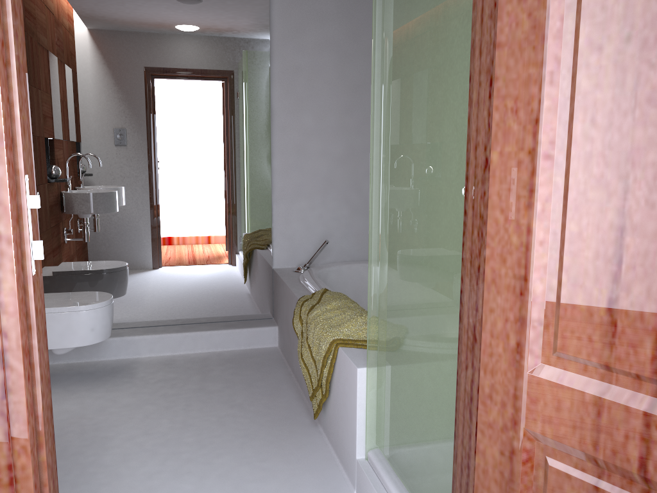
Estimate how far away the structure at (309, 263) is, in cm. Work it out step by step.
Edge pixels: (296, 272), (328, 241)
True size ≈ 27.3 cm
Size in pixels = √((328 - 296)² + (272 - 241)²) = 45 px
Focal length ≈ 570 px
Distance from the camera = focal length · true size / size in pixels = 570 · 27.3 / 45 = 345.8 cm
